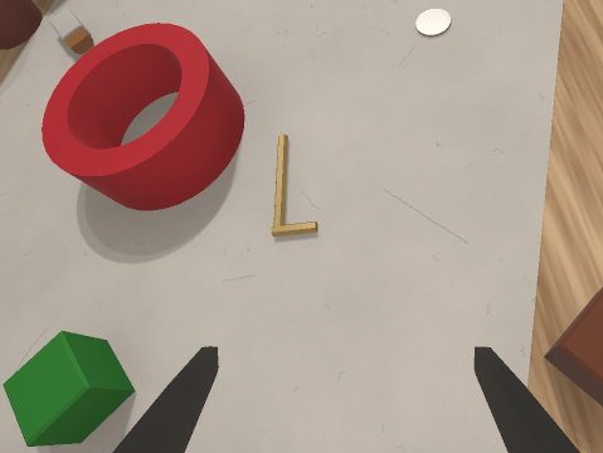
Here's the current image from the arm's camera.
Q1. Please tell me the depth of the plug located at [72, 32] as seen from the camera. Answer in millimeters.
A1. 380 millimetres

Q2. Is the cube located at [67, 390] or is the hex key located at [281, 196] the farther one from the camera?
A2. the hex key

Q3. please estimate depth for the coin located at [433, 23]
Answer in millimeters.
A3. 282 millimetres

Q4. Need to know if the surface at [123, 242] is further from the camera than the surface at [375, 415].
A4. yes

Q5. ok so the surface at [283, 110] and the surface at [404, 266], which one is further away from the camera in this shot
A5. the surface at [283, 110]

